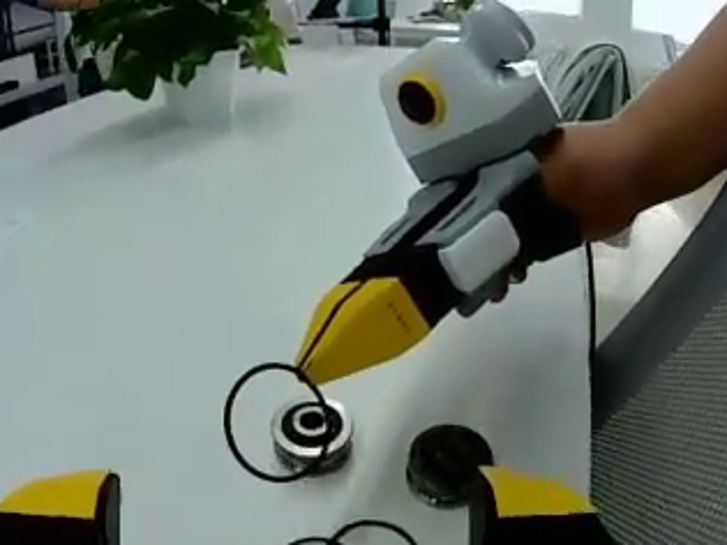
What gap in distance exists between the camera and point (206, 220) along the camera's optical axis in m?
0.48

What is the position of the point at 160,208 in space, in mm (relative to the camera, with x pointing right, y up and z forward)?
(-222, 69, 502)

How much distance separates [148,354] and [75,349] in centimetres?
6.1

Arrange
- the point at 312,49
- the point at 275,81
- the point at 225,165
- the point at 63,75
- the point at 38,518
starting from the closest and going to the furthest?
the point at 38,518, the point at 225,165, the point at 275,81, the point at 312,49, the point at 63,75

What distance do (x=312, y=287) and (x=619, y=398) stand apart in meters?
0.24

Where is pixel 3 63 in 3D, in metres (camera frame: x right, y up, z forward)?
(-1.789, 1.052, 1.803)

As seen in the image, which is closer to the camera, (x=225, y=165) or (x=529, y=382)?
(x=529, y=382)

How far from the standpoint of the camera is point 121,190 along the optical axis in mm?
551

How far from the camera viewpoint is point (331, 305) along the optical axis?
0.20 m

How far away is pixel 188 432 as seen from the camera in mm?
253

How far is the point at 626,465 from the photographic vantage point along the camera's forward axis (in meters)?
0.25

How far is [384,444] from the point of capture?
252 mm

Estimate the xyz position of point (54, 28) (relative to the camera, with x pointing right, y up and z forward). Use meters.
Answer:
(-1.766, 1.418, 2.166)

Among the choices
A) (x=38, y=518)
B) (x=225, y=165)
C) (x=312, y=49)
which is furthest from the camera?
(x=312, y=49)

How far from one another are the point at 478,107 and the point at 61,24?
254.4cm

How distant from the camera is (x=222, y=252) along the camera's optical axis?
0.42m

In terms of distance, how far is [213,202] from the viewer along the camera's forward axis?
1.690 feet

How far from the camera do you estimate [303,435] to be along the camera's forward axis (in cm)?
23.1

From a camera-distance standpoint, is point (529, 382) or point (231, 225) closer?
point (529, 382)

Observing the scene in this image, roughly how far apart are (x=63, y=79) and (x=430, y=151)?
2.55 m

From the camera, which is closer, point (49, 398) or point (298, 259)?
point (49, 398)

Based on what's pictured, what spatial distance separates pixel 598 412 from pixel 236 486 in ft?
0.79

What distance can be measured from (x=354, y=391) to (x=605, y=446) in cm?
17.0
